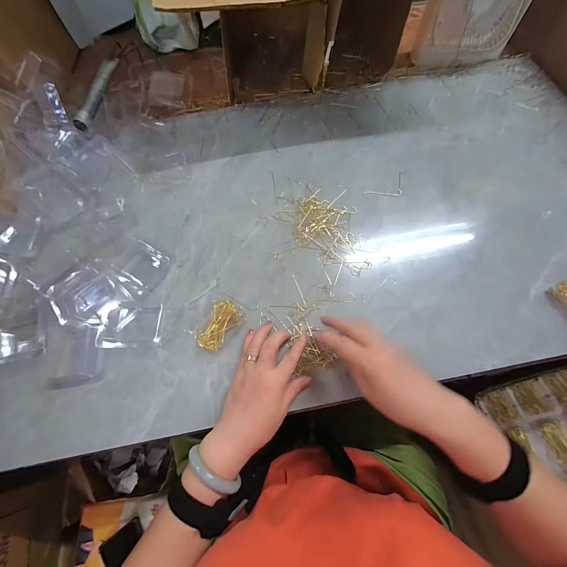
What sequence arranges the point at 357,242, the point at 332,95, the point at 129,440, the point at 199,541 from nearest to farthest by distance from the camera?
the point at 199,541
the point at 129,440
the point at 357,242
the point at 332,95

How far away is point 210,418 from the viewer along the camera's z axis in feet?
1.133

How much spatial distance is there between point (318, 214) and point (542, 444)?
0.639m

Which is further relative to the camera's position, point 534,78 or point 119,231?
point 534,78

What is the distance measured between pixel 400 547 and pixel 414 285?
0.978 ft

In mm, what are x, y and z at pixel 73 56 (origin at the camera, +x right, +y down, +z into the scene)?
(-542, -585, 686)

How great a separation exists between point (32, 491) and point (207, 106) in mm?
912

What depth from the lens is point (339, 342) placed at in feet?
0.987

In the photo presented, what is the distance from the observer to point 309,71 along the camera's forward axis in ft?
1.833

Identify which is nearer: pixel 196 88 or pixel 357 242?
pixel 357 242

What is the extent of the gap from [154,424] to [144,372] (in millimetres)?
70

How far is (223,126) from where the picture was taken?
55.2 cm

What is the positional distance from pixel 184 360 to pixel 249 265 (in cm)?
17.0

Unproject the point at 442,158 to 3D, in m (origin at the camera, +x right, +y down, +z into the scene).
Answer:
(0.295, -0.233, 0.493)

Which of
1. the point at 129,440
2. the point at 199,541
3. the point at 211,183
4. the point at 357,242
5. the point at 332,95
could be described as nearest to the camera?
the point at 199,541

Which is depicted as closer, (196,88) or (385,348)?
(385,348)

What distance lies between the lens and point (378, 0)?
0.617 m

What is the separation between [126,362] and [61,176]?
354mm

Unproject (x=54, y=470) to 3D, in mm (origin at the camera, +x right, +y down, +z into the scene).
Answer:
(-520, 424, 603)

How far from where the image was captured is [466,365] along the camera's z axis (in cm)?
35.8

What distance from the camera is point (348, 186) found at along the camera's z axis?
1.555 ft

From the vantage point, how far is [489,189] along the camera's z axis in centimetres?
45.6

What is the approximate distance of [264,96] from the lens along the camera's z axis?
58.6 centimetres
